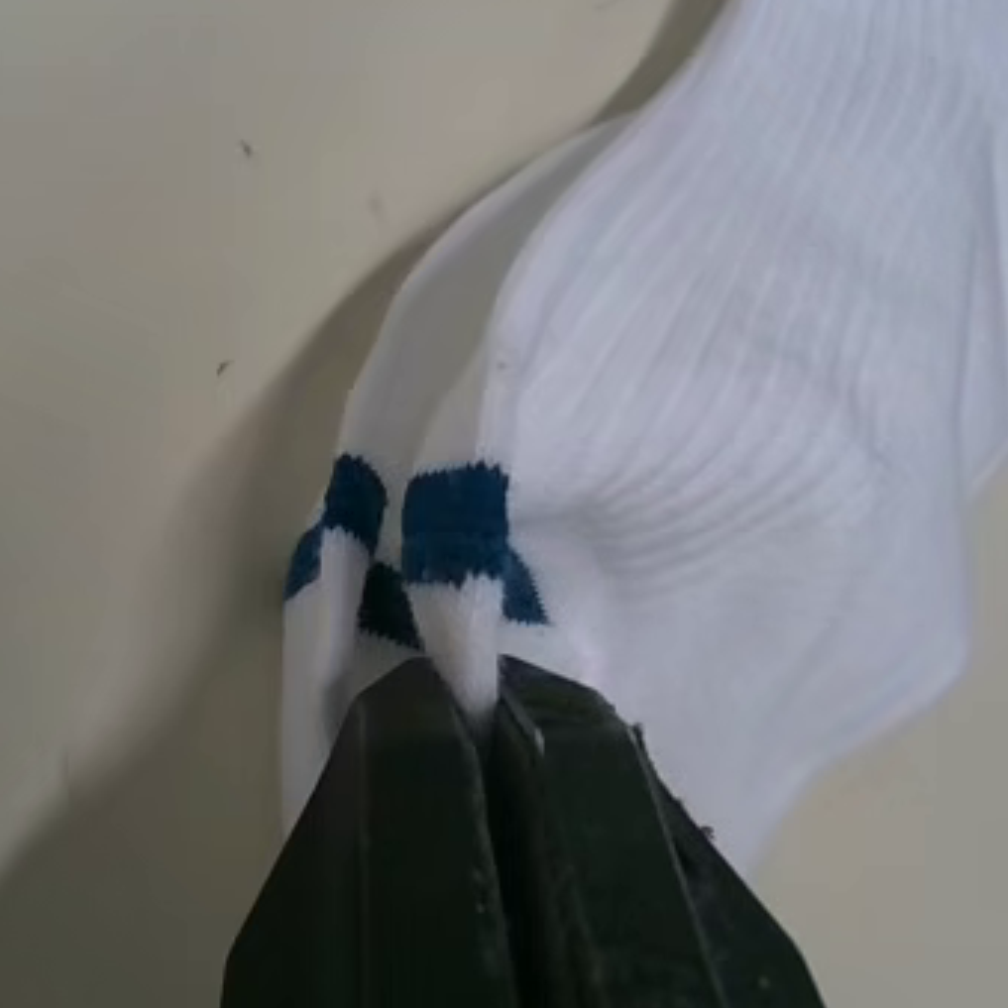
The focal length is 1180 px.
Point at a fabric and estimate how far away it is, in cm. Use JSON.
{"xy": [682, 408], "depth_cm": 11.9}
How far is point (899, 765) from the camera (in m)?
0.158
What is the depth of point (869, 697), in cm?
13.4
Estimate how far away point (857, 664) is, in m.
0.132
